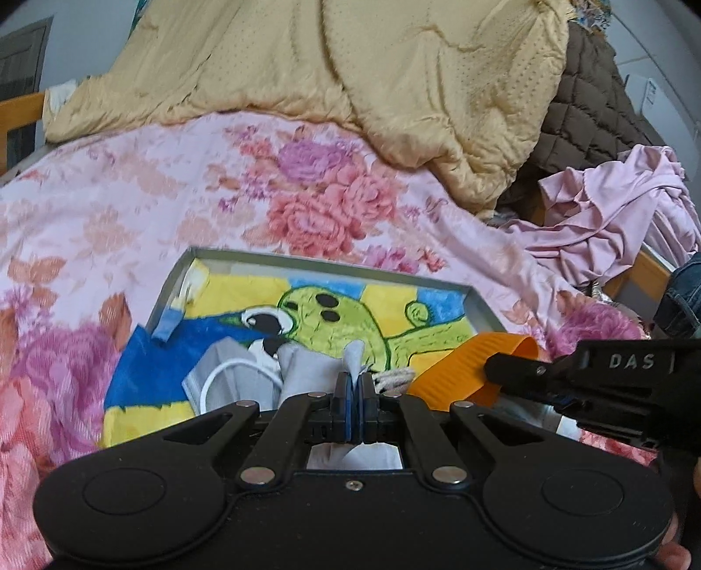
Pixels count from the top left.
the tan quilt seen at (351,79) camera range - 62 centimetres
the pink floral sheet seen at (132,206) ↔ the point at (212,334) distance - 23 centimetres
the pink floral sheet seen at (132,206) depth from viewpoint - 34 centimetres
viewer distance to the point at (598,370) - 10 centimetres
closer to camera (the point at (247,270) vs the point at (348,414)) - the point at (348,414)
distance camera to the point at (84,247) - 25 centimetres
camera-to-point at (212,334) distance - 28 centimetres
